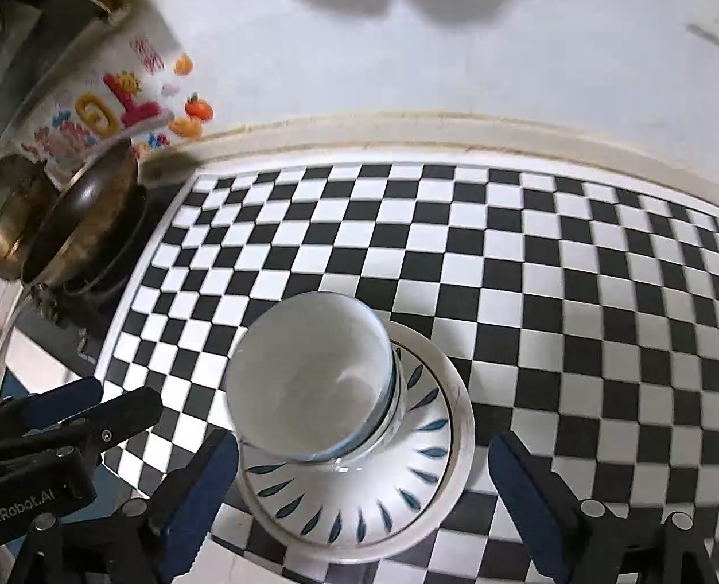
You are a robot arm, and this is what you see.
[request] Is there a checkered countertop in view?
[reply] Yes
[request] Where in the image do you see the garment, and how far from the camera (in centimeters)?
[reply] I'd need a view that shows the garment, and this one doesn't.
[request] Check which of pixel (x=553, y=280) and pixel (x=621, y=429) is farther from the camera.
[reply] Pixel (x=553, y=280)
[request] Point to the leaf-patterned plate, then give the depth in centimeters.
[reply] (x=422, y=443), 25 cm
